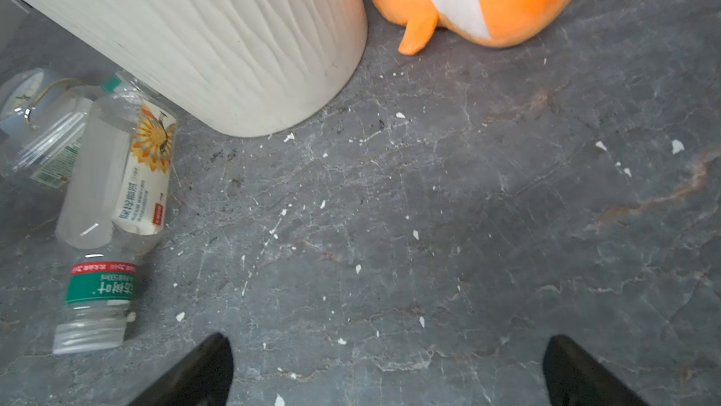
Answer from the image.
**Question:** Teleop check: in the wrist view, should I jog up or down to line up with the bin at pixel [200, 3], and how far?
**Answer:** 8.2cm up

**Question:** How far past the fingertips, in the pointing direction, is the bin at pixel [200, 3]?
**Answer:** about 15.4cm

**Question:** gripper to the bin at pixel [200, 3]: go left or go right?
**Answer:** left

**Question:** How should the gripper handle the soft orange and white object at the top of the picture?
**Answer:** Grasp it gently around its body.

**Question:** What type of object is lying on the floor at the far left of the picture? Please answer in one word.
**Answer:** Bottle

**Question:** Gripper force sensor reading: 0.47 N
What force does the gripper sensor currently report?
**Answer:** The gripper sensor reports a force of 0.47 N.

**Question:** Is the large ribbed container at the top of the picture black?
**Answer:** No, the large ribbed container is white.

